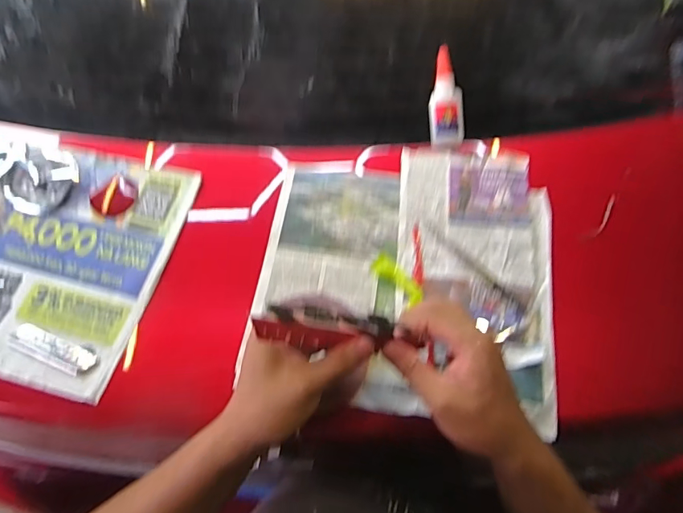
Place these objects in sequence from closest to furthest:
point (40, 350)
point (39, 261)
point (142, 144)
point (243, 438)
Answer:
point (243, 438) < point (40, 350) < point (39, 261) < point (142, 144)

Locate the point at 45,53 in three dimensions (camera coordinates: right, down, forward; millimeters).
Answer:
(-416, -285, 630)

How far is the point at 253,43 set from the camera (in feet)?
1.94

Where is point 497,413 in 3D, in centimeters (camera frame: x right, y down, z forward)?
(12.0, 12.1, 34.5)

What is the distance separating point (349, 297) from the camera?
498mm

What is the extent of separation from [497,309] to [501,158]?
191 mm

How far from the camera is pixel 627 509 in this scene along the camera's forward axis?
876mm

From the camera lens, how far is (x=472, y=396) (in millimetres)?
347

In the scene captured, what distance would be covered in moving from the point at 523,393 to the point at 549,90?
391 millimetres

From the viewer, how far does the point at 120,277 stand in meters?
0.52

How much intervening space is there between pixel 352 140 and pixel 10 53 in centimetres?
51.4

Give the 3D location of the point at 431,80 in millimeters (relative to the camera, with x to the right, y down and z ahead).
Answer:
(116, -226, 575)

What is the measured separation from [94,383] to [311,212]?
0.30 metres

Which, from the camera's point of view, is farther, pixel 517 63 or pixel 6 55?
pixel 6 55

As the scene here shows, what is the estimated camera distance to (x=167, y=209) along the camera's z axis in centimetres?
55.3

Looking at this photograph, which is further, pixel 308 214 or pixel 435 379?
pixel 308 214

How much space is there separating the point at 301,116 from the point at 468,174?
22.8 cm

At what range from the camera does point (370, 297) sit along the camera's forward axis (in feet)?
1.63

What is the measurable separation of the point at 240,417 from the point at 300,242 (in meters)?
0.23

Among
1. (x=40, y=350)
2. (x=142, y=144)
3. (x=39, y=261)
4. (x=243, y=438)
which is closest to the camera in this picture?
(x=243, y=438)

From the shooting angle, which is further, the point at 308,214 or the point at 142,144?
the point at 142,144

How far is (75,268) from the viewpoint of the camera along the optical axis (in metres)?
0.53

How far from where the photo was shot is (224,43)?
0.59 meters
